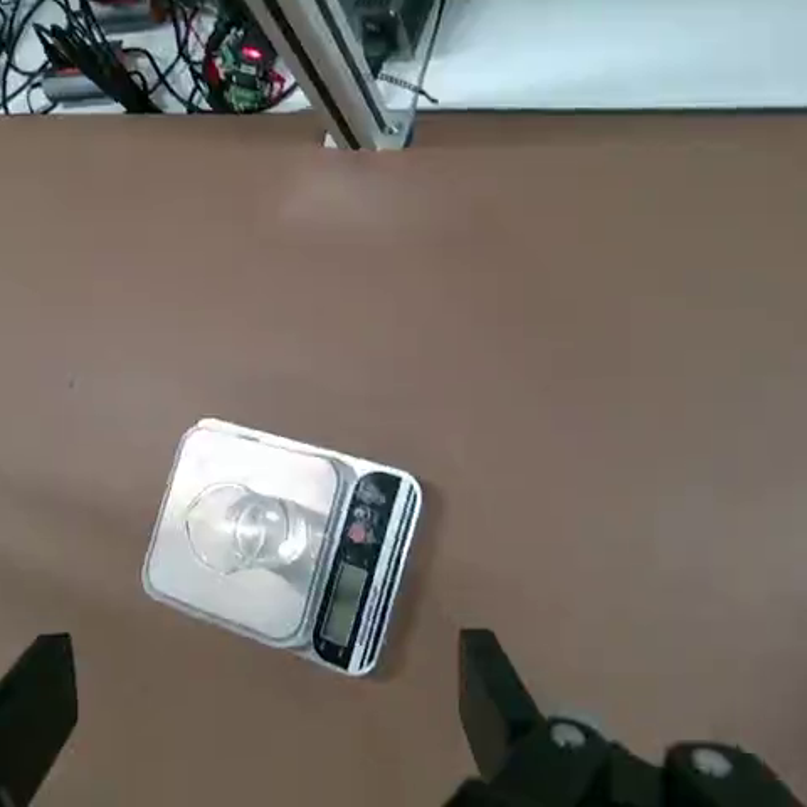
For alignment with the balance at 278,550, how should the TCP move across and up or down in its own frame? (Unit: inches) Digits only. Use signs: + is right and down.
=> (-0.6, 3.4)
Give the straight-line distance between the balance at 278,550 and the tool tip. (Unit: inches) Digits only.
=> 12.8
